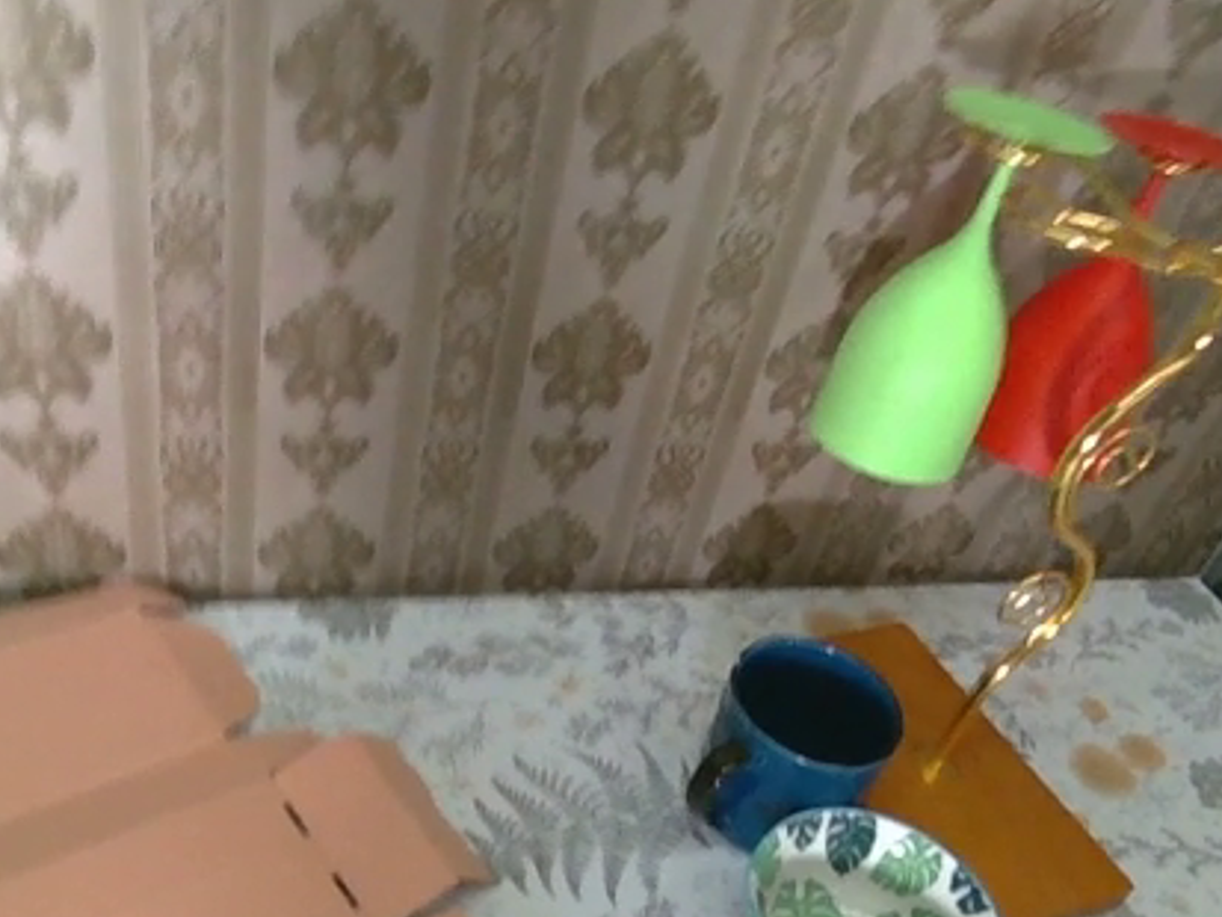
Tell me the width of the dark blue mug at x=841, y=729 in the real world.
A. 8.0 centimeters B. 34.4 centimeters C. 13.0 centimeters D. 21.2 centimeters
A. 8.0 centimeters
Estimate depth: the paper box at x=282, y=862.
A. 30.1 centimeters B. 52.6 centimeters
B. 52.6 centimeters
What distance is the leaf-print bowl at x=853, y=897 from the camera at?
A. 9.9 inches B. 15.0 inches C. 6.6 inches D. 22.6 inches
D. 22.6 inches
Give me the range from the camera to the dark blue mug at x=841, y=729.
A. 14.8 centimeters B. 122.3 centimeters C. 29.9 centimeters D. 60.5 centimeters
D. 60.5 centimeters
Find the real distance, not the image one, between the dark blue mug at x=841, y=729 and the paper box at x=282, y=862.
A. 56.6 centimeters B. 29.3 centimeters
B. 29.3 centimeters
